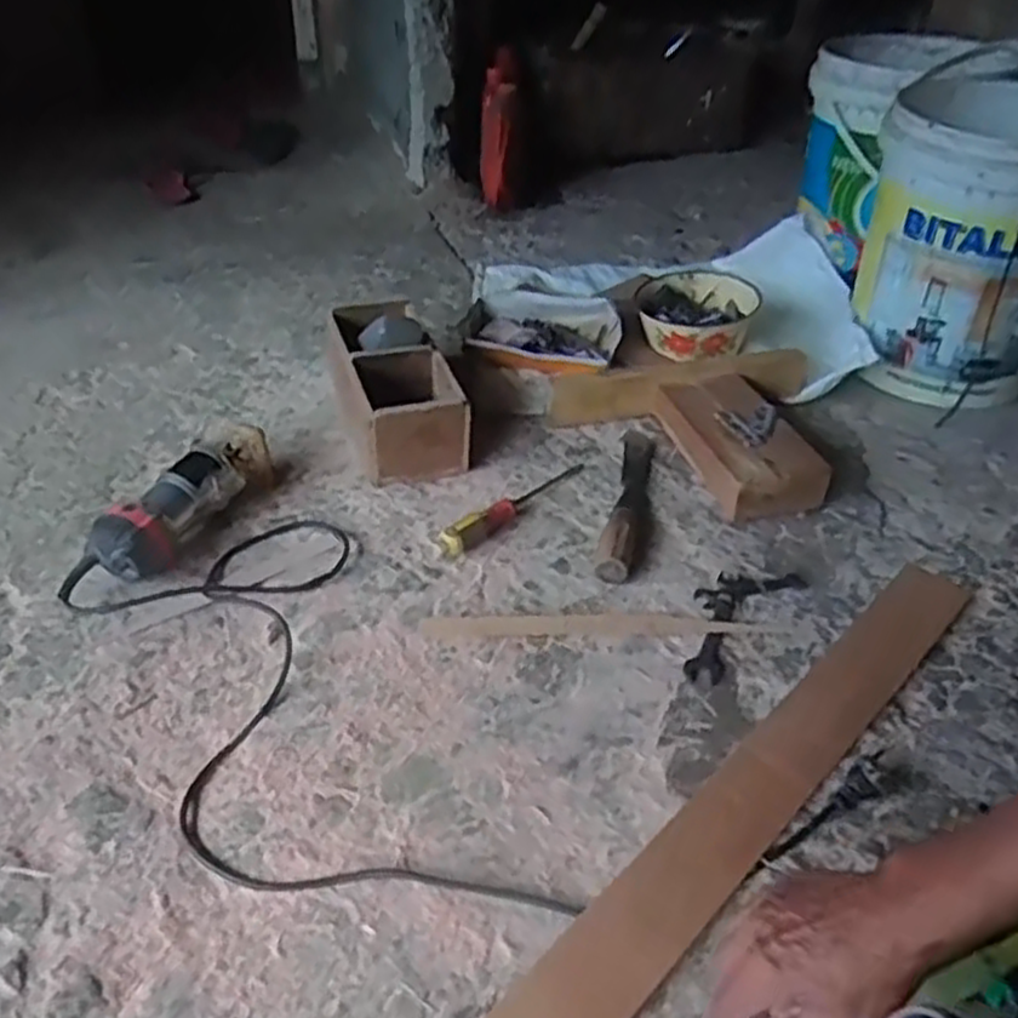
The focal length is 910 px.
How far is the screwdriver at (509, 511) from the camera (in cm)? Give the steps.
Opposite edges: (441, 549), (583, 465)
Real span across the view ≈ 19.5 cm
Span in the image = √((583 − 441)² + (549 − 465)²) = 165 px
Depth = focal length × real span / span in the image = 910 × 19.5 / 165 = 107.5 cm
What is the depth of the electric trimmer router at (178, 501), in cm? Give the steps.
Opposite edges: (101, 567), (264, 435)
Real span across the view ≈ 23.9 cm
Span in the image = √((264 − 101)² + (567 − 435)²) = 210 px
Depth = focal length × real span / span in the image = 910 × 23.9 / 210 = 103.6 cm
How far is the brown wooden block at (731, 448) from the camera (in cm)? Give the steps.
Opposite edges: (659, 388), (822, 503)
Real span across the view ≈ 25.1 cm
Span in the image = √((822 − 659)² + (503 − 388)²) = 199 px
Depth = focal length × real span / span in the image = 910 × 25.1 / 199 = 114.8 cm
